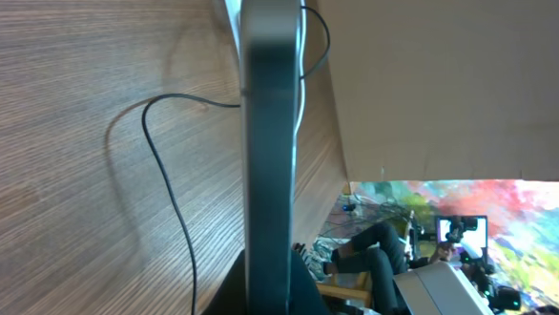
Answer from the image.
Question: Guess how far pixel (145, 128) is from the lens. (Unit: millimetres)
Answer: 341

Question: Pixel (264, 304) from pixel (426, 304), distance, in millimetres?
Answer: 80

Question: Tell me the distance between the camera and pixel (426, 304). (Unit: millimetres)
Answer: 114

Question: distance from pixel (145, 128) to pixel (184, 63), in millimetres?
Answer: 107

Question: Can you tell me whether pixel (264, 304) or pixel (147, 61) is closer to the camera?
Answer: pixel (264, 304)

Question: Taking 1000 mm as the threshold, is pixel (312, 145) beyond it from the camera? (yes/no)
Answer: no

